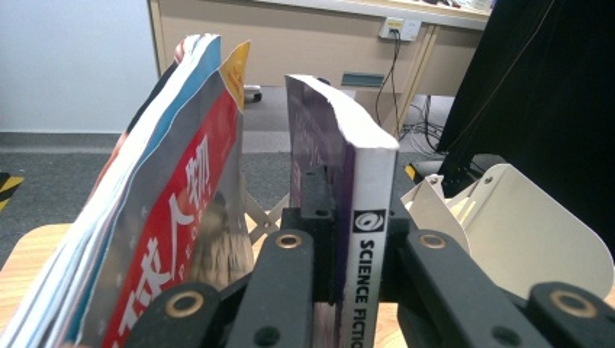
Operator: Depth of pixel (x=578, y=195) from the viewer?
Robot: 121.5 centimeters
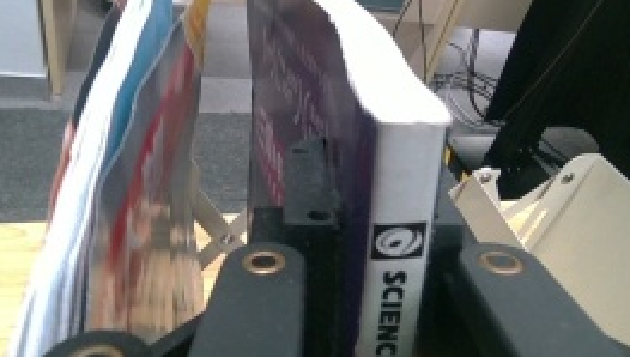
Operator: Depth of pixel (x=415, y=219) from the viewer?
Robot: 6.6 centimeters
